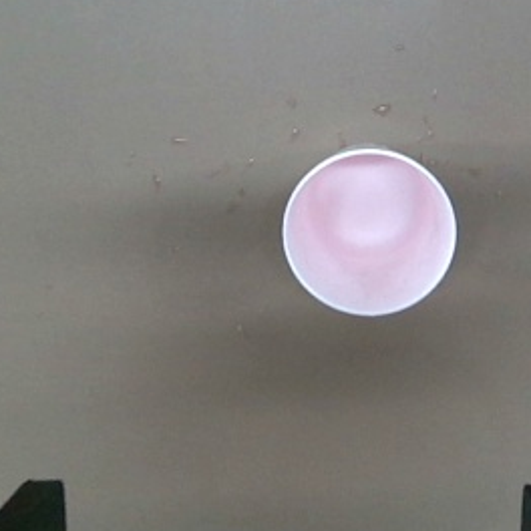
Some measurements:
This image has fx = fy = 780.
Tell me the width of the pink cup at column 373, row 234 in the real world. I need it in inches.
3.1 inches

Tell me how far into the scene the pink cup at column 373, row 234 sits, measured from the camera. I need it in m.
0.415 meters

